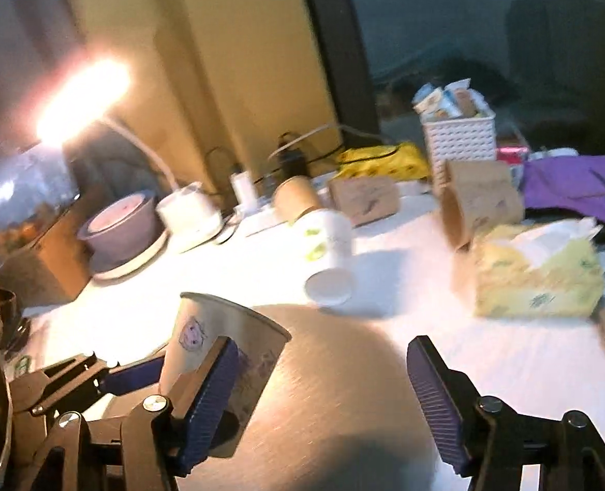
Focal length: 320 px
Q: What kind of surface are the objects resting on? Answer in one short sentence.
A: They are resting on a white tabletop.
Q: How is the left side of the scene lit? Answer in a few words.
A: Brightly, by a glowing lamp
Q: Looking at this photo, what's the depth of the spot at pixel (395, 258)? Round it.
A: 0.35 metres
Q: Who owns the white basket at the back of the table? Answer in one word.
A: Unknown
